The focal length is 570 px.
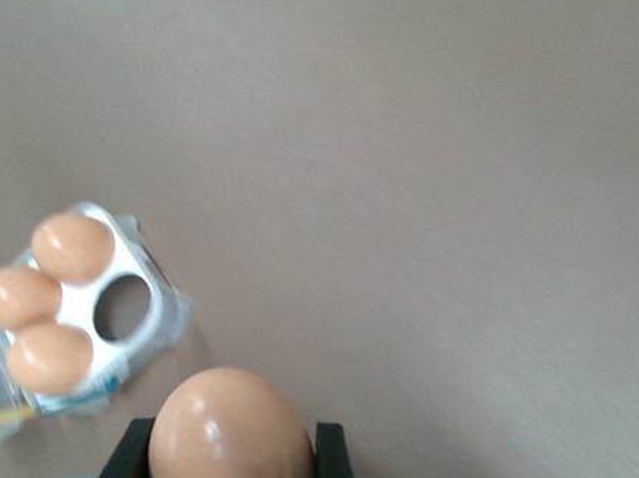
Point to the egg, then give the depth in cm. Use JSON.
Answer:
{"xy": [232, 469], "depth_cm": 12.9}

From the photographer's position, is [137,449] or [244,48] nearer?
[137,449]

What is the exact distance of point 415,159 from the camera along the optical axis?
1.051 feet

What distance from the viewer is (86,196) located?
38.2cm

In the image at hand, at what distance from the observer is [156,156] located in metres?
0.374

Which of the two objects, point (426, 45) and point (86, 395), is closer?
point (86, 395)

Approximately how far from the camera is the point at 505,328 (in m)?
0.278

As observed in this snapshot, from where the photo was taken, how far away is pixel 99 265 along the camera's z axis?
0.311 meters

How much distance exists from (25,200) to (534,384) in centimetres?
35.3

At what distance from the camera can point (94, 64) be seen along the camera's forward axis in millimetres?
422

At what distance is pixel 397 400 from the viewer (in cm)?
28.1

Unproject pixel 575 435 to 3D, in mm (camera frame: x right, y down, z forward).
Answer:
(113, 87, 256)

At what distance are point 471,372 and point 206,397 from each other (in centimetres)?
17.3

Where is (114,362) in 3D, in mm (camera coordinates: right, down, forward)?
(-111, 67, 296)

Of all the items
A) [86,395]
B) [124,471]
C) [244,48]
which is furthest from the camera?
[244,48]

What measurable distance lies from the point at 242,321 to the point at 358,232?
0.269ft

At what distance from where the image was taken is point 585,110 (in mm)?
302
